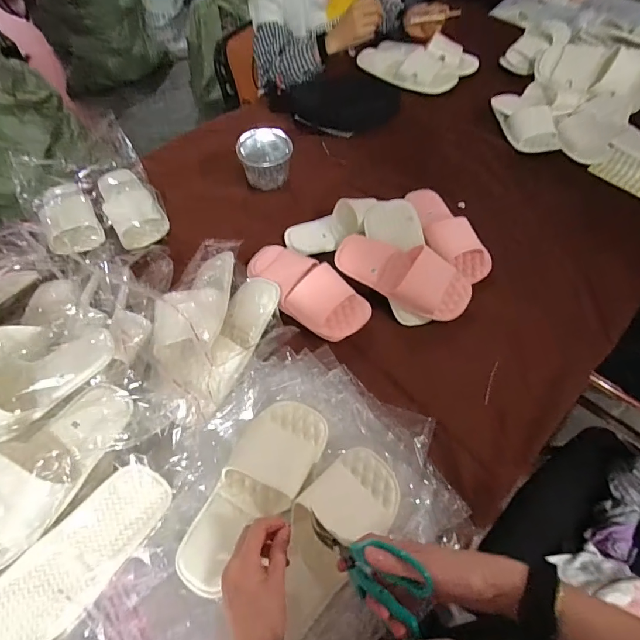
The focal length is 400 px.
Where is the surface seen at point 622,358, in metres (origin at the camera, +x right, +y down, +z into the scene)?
(0.771, 0.098, 1.022)

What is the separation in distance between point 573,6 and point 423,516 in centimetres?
188.7

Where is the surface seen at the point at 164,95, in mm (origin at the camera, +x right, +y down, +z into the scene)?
(-883, -1279, 2280)

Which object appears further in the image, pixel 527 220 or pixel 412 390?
pixel 527 220

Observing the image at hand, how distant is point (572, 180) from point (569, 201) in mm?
78

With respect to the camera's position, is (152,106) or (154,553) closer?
(154,553)

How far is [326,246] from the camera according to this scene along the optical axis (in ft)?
2.513

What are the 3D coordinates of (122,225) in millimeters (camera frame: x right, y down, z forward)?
(-383, -183, 779)

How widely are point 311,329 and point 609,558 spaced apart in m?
0.718

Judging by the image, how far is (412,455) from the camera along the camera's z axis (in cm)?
56.0

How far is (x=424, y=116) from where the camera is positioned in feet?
3.250

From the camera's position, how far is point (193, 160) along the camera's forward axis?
86.6 cm

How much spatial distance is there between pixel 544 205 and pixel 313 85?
25.40 inches

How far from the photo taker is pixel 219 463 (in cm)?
55.0

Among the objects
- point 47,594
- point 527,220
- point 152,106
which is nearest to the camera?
point 47,594

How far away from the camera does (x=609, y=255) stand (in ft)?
2.608

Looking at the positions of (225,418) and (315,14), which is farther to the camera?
(315,14)

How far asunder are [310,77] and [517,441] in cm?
96.5

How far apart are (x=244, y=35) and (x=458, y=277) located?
41.58 inches

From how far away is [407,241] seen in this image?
72.6 cm

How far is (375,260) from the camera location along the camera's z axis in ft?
2.292

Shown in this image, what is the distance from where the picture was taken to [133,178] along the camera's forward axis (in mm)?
846

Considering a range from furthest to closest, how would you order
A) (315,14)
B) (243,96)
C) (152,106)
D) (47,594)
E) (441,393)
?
(152,106) > (243,96) > (315,14) > (441,393) > (47,594)
